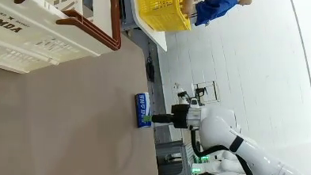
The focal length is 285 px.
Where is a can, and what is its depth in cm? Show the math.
Pixel: (142, 110)
Endpoints: (141, 93), (144, 126)
Span in pixels = sqrt((144 - 141)^2 + (126 - 93)^2) = 33 px
Physical span: about 12.9 cm
Depth = focal length * physical span / span in pixels = 285 * 12.9 / 33 = 111.4 cm
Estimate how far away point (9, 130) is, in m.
0.432
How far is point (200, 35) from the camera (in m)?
4.871
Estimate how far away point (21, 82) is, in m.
0.471
